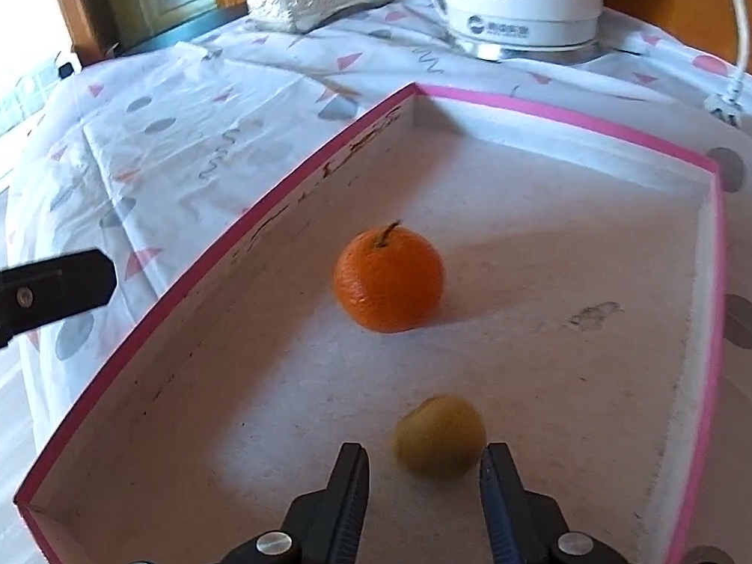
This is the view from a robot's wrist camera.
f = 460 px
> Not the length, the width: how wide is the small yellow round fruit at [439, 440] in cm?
2.7
